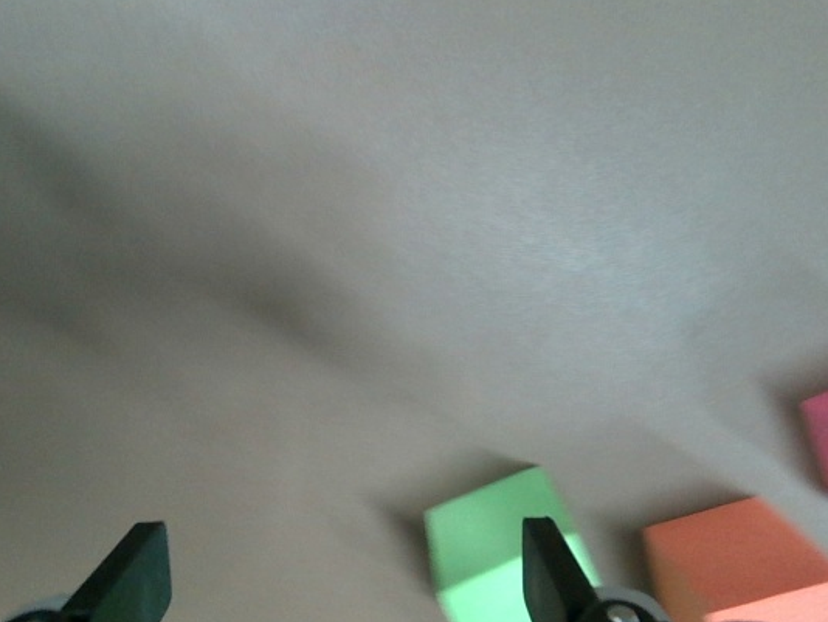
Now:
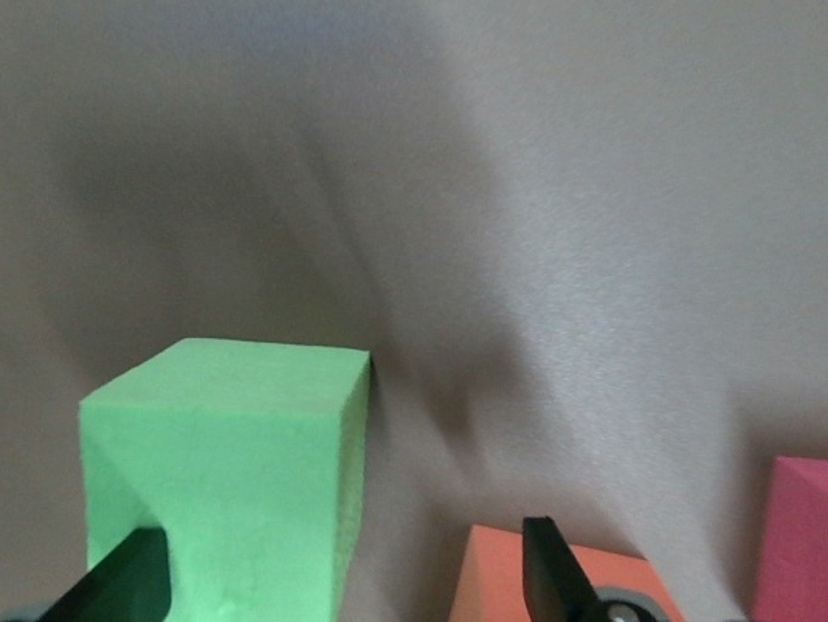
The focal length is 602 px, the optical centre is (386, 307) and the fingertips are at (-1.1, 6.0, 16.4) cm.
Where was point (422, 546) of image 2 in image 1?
[622, 554]
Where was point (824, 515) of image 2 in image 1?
out of view
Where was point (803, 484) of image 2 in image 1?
[823, 417]
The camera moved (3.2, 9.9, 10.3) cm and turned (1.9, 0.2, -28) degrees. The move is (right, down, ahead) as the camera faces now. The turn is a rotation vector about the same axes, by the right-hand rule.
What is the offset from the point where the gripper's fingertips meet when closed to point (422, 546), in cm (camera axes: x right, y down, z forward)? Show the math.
Match in image 1: (622, 554)
Lens distortion: small
With the camera's turn undone = (622, 554) rotated by (-1.9, -0.2, 28) degrees = (473, 660)
Shift in y = 660 - 546 = 114 px
Pixels from centre = 660 - 307 = 353 px
Depth = (focal length × move down - pixels from centre × move ahead) / shift = (602 × 9.9 - 353 × 10.3) / 114 = (5959.8 - 3635.9) / 114 = 2323.9 / 114 = 20.4 cm
Right of the camera = (x - centre x) × depth / focal length = (422 - 386) × 20.4 / 602 = 1.2 cm
Down from the camera = (y - centre y) × depth / focal length = (546 - 307) × 20.4 / 602 = 8.1 cm
Offset = (right, down, depth) - fingertips = (1.2, 8.1, 20.4) - (-1.1, 6.0, 16.4) = (2.3, 2.1, 4.0) cm
Between the fingers? no
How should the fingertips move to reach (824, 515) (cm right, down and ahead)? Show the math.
Match in image 1: out of view, so can't triangulate
Estimated depth ≈ 16.4 cm
Right of the camera ≈ 12.1 cm
Down from the camera ≈ 5.7 cm
Offset = (right, down, depth) - fingertips = (12.1, 5.7, 16.4) - (-1.1, 6.0, 16.4) = (13.2, -0.3, 0.0) cm
Between the fingers? no
